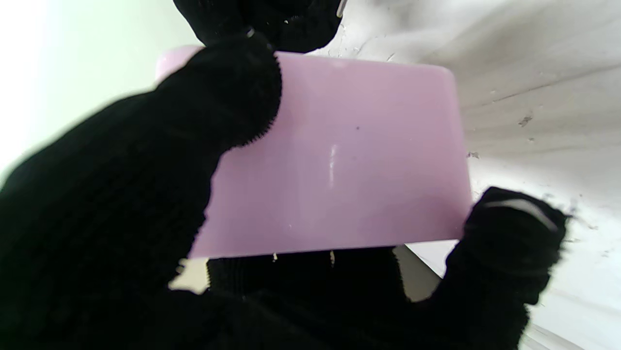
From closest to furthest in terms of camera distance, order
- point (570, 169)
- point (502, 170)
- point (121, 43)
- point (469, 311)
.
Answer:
point (469, 311) < point (570, 169) < point (502, 170) < point (121, 43)

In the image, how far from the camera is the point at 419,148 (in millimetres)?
95

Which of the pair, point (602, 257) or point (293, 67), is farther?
point (602, 257)

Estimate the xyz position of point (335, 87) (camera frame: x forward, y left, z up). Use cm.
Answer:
(9.3, -1.0, 3.2)

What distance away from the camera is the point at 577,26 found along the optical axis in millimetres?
126

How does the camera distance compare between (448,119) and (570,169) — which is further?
(570,169)

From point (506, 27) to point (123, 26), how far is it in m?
0.846

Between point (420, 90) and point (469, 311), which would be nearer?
point (469, 311)

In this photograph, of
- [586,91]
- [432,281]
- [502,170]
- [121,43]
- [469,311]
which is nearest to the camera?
[469,311]

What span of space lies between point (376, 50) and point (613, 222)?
0.229 meters

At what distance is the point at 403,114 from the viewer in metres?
0.096

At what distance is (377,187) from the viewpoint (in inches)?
3.61

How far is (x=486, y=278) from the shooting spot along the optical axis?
77mm

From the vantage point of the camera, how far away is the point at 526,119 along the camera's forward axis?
0.173 metres

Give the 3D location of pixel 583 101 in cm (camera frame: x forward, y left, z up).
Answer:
(13.9, -14.8, 4.2)

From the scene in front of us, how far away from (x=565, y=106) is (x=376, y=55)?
0.572ft

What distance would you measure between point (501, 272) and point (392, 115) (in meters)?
0.059

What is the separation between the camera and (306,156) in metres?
0.090

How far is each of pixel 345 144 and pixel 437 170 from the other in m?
0.036

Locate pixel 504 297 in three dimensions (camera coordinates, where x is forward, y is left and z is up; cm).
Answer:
(7.5, -5.7, -3.4)

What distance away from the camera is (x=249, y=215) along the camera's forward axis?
9.0 cm

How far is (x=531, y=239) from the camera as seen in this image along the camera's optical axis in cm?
7.0

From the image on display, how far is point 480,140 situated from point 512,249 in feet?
0.562
